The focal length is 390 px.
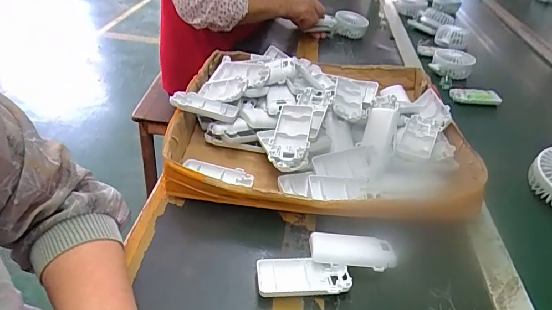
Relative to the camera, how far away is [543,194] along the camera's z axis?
21.93 inches

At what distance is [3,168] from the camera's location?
0.27 m

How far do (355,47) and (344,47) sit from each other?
4.8 cm

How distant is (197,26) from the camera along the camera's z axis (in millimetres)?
776

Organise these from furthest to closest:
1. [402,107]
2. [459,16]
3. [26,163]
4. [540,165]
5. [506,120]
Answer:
1. [459,16]
2. [506,120]
3. [402,107]
4. [540,165]
5. [26,163]

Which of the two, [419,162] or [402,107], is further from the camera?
[402,107]

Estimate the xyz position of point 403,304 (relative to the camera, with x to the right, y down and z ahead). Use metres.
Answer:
(0.129, 0.152, 0.400)

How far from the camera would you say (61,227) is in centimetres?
32.7

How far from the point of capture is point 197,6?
75.4 centimetres

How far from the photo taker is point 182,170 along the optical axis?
1.499 feet

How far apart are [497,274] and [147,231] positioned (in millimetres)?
395

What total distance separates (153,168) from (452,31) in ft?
2.86

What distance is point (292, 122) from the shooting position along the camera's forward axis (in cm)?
54.6

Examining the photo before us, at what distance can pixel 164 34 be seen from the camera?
0.89m

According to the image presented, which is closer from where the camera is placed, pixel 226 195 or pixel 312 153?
pixel 226 195

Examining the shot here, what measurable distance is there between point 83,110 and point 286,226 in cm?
150.6

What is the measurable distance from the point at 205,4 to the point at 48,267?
588 millimetres

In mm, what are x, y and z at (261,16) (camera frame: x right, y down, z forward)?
(-34, -326, 926)

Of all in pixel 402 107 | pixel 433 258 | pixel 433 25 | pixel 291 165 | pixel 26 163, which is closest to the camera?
pixel 26 163

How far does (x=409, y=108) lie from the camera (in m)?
0.63

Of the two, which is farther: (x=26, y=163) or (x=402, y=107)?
(x=402, y=107)

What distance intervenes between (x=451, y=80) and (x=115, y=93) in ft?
5.74

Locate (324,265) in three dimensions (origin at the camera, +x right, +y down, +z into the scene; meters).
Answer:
(0.052, 0.119, 0.422)
